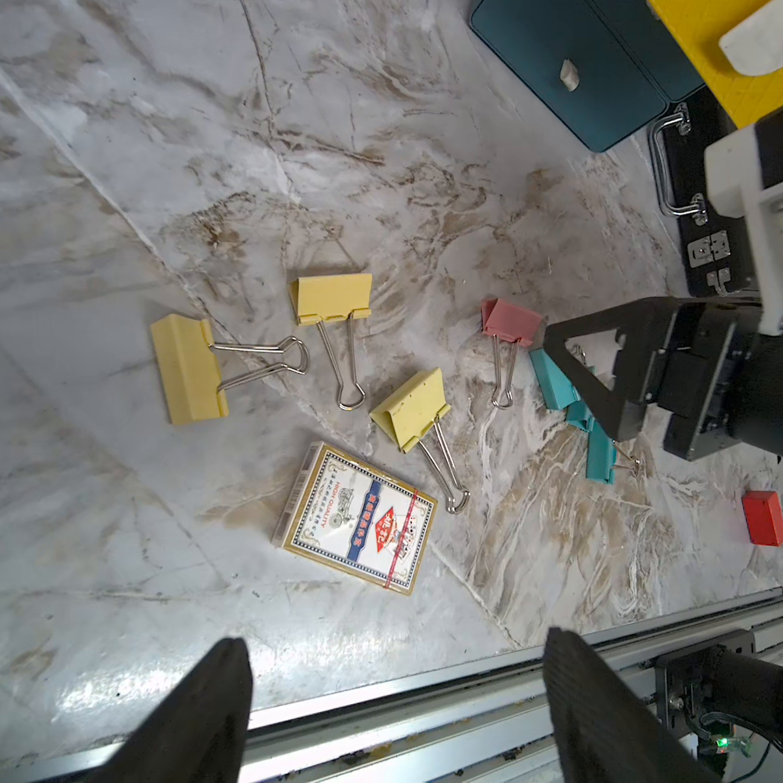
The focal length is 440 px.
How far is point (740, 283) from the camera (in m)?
0.492
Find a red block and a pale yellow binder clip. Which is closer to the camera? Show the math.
Red block: at (765, 520), depth ≈ 54.5 cm
Pale yellow binder clip: at (186, 346), depth ≈ 22.1 cm
Compare the depths: 22.1 < 54.5
Closer: pale yellow binder clip
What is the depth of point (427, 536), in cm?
28.1
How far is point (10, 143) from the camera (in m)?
0.202
